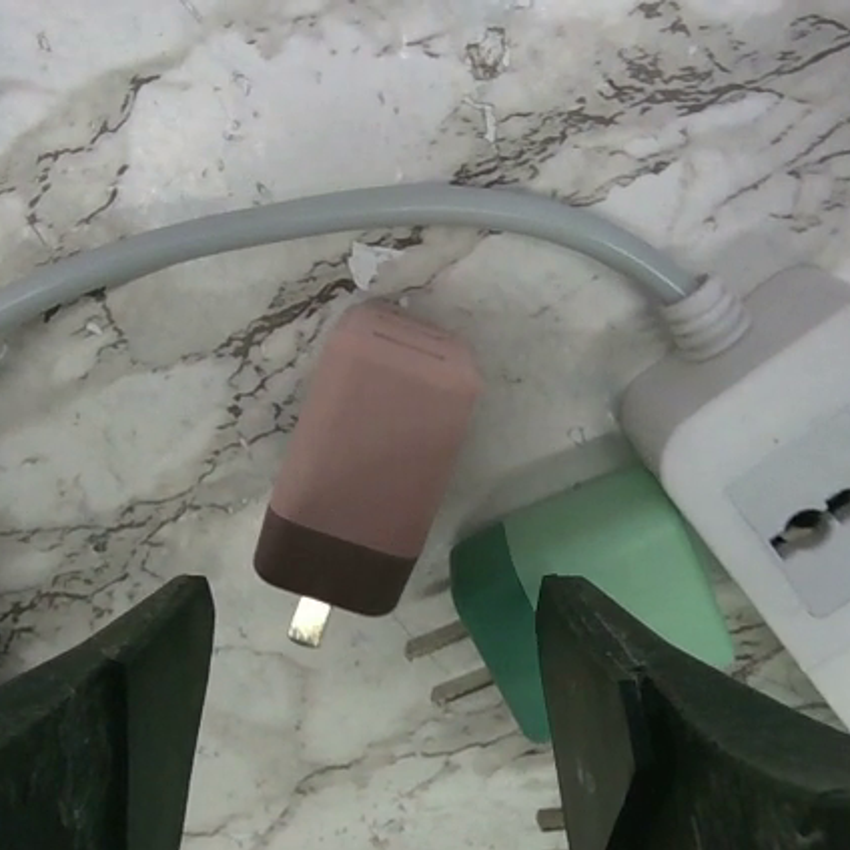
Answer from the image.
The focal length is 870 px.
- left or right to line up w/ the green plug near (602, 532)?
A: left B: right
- B
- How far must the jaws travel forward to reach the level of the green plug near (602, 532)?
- 1.4 cm
